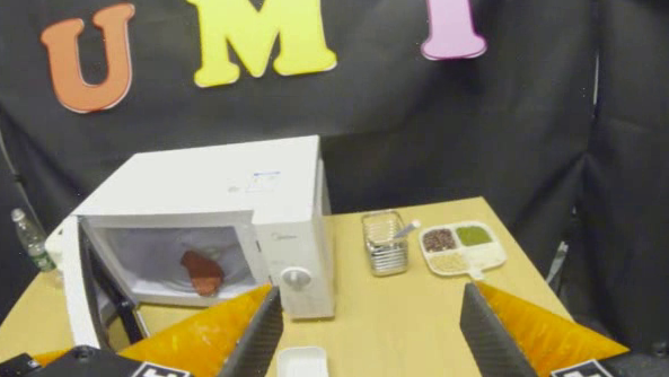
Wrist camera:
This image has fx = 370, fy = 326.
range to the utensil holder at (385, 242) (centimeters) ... 70.9
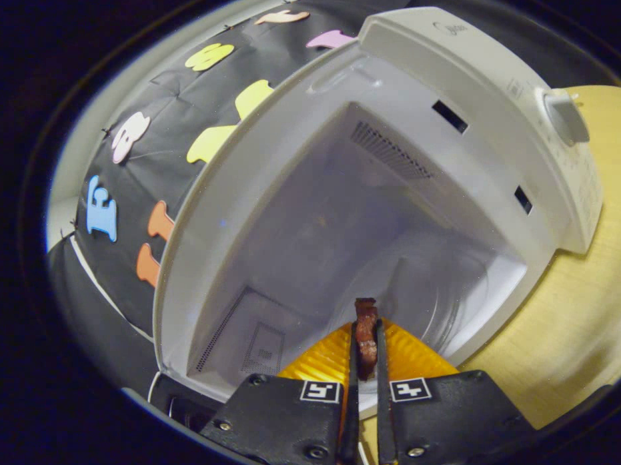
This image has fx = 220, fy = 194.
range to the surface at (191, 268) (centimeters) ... 9.4
